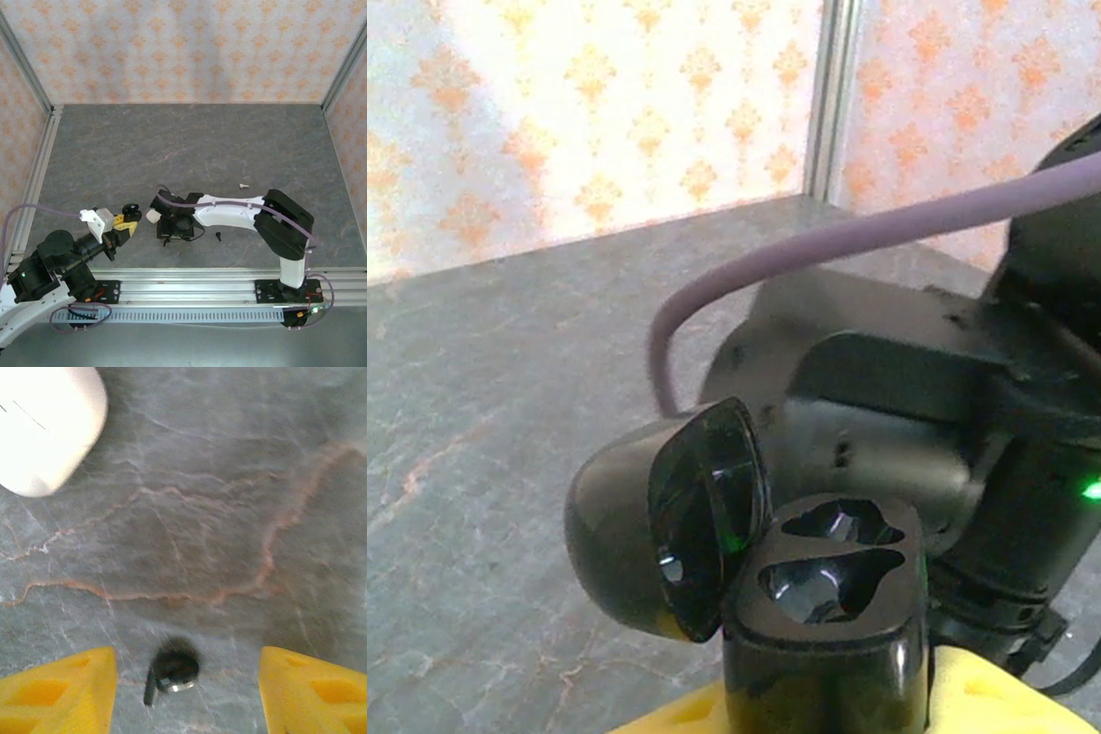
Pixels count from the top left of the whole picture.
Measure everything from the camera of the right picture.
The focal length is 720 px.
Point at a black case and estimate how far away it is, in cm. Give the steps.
Position in the image: (823, 640)
Opposite edges: (726, 671), (928, 662)
Apparent span = √((928 - 726)² + (671 - 662)²) = 202 px
Actual span ≈ 2.0 cm
Distance from the camera = focal length · actual span / apparent span = 720 · 2.0 / 202 = 7.1 cm
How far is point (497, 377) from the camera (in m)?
0.547
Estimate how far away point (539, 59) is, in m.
0.669
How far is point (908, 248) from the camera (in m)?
0.879
